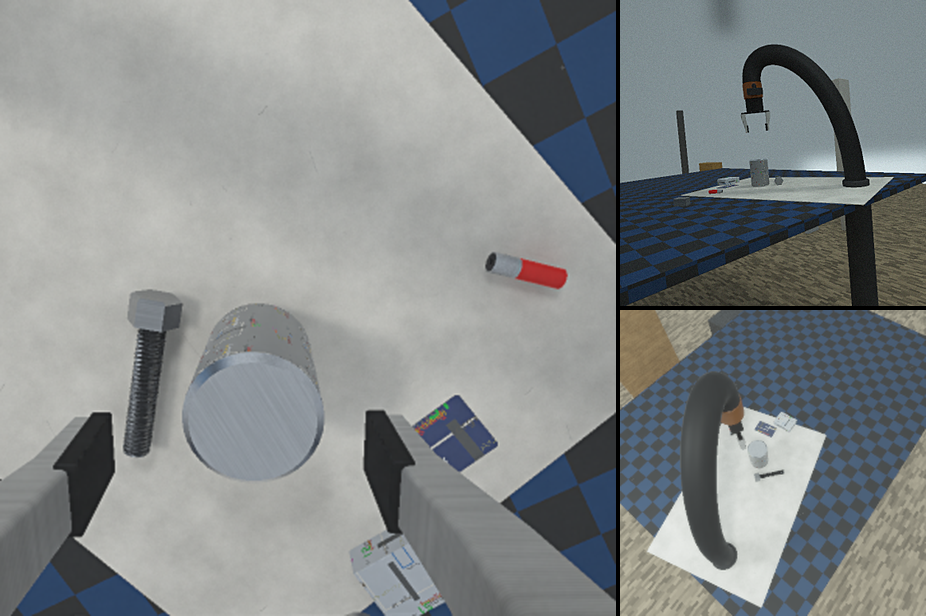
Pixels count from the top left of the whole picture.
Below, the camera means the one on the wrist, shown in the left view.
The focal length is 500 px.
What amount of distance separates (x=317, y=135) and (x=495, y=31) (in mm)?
126

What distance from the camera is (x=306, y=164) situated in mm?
333

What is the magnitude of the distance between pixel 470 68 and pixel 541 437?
0.878 feet

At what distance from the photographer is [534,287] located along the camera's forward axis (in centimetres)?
36.5

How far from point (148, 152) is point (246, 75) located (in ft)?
0.263

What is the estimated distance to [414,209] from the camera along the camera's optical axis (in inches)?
13.61

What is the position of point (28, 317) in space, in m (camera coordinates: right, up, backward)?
(-0.200, -0.007, -0.346)

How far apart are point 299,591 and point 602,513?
0.247 meters

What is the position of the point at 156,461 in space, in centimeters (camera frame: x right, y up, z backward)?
(-11.7, -11.7, -38.0)

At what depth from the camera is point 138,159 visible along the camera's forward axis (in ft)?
1.065

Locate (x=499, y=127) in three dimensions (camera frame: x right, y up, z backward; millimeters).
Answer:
(123, 118, -336)

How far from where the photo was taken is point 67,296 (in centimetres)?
34.4

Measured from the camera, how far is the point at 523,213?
351 mm

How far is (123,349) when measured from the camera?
1.170ft

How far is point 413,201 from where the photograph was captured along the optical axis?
13.55 inches

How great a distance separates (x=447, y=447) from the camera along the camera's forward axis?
15.41 inches

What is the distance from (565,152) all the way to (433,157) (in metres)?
0.087
